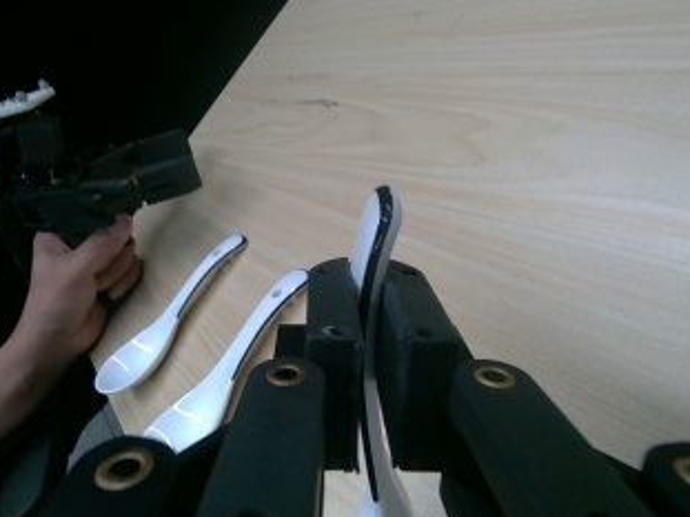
Operator: distance camera the spoon handle at (376,285)
Report lengths in cm.
Robot: 9.5 cm
Operator: For my depth test, please say which of the spot at pixel (362,125) and the spot at pixel (449,198) is the farther object.
Robot: The spot at pixel (362,125)
Operator: distance camera the spot at pixel (349,78)
Report lengths in cm.
Robot: 34.9 cm
Operator: Can you measure the spoon handle at (376,285) to the spot at pixel (362,125), in cm?
Robot: 23.1 cm
Operator: How far off is the spot at pixel (447,203) from whoever took this picture, in cm?
Robot: 23.4 cm
Operator: How far does the spot at pixel (475,41) lie from the point of view of this shot, in cm?
Robot: 28.3 cm
